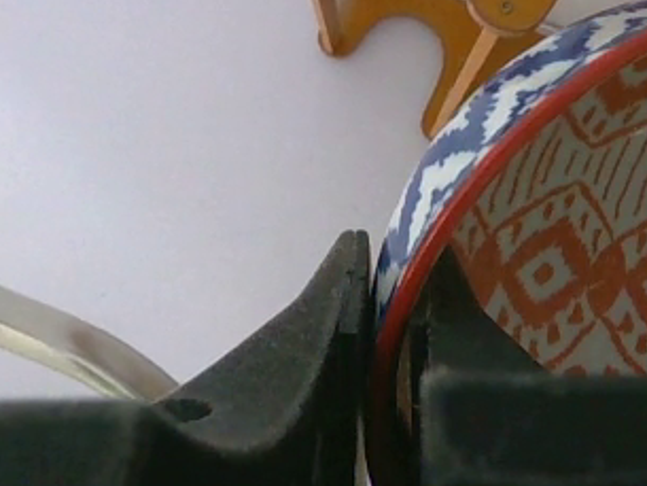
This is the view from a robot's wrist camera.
- Find the distance between the point at (325, 440) and the camera. Answer in mm. Digits only.
= 83
- How far is it from the point at (563, 158) over to the point at (325, 440) (mm)? Digits only.
= 87
- Work out whether the point at (563, 158) or the point at (412, 268) is the more distant one.
= point at (563, 158)
- What's the distance from my viewpoint to the point at (590, 270) (mm)? Digits only.
= 162
- Let me check the distance from the point at (412, 268) to the point at (516, 130). Answer in mm. Digits only.
= 23
- What distance separates the point at (645, 153) from the point at (590, 270) (mm)? Digits only.
= 26
- Say the depth of the point at (582, 141). Answer in mm. Digits only.
= 149
- In terms of distance from the camera, does the point at (645, 153) exceed the point at (516, 130)? Yes or no?
= Yes
